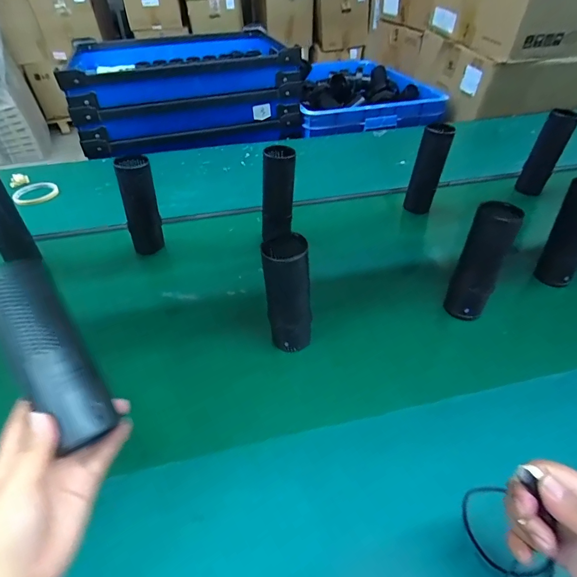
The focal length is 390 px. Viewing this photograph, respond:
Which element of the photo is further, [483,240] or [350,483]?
[483,240]

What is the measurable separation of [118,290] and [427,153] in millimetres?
639

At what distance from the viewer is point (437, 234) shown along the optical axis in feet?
4.544

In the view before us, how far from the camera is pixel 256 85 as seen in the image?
3.441 feet

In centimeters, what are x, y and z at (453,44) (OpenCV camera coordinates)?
(49.1, -72.3, 115.5)

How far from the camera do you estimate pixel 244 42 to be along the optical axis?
1302mm

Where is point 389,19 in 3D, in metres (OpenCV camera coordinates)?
(0.373, -0.988, 1.430)

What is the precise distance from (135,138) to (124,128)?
38mm

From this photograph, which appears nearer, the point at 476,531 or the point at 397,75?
the point at 476,531

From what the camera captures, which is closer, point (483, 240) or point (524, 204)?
point (483, 240)

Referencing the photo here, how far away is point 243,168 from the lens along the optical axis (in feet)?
3.076

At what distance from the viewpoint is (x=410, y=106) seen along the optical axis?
1.164 m

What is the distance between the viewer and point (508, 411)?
468 mm

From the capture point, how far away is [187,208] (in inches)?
32.86

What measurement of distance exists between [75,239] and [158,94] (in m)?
0.526

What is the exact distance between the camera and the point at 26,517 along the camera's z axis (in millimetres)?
270

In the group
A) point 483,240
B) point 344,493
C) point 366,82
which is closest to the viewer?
point 344,493

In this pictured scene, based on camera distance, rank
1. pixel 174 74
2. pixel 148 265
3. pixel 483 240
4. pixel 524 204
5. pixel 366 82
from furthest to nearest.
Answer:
pixel 366 82 → pixel 174 74 → pixel 524 204 → pixel 148 265 → pixel 483 240

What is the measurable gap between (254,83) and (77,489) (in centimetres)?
102.6

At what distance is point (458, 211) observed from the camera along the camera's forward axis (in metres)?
1.247

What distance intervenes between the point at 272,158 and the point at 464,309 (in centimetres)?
37.2

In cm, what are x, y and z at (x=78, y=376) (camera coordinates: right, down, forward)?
(-17.4, 7.3, 32.3)
